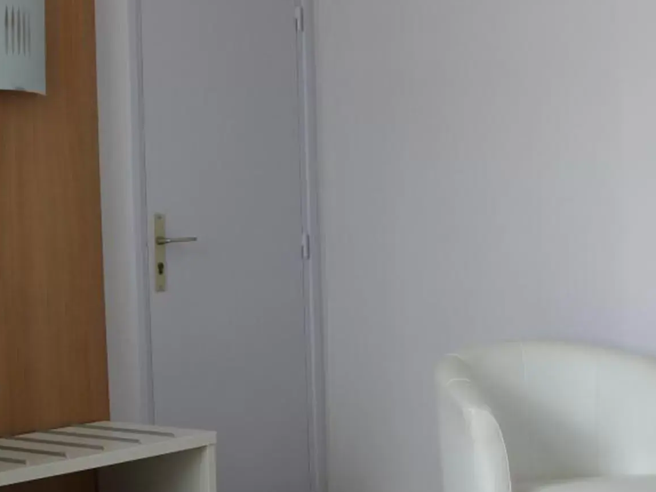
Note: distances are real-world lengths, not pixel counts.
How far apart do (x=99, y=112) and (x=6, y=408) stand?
90 cm

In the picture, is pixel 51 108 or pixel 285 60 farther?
pixel 285 60

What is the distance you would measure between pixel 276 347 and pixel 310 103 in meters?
0.86

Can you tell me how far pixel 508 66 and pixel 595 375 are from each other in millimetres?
1104

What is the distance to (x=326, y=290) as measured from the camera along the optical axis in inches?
186

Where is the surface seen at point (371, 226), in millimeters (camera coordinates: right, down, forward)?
(149, -68, 4597)

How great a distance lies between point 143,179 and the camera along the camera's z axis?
4.07 meters

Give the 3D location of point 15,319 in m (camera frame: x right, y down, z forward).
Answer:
(-0.84, 0.20, 3.67)

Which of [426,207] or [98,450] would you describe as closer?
[98,450]

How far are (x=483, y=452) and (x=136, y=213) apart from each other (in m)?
1.45

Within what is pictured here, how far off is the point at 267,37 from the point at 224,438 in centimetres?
133

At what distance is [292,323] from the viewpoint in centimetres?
461

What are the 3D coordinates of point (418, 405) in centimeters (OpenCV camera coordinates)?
(30, 53, 446)

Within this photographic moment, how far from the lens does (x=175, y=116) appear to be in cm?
418

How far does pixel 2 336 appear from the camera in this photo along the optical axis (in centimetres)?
363

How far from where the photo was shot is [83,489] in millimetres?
3837

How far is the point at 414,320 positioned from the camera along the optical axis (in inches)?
176

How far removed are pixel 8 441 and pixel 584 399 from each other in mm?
1542

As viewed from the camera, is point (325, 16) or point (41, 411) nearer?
point (41, 411)

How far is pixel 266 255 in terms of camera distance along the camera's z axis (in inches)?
178

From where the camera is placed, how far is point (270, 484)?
14.8ft
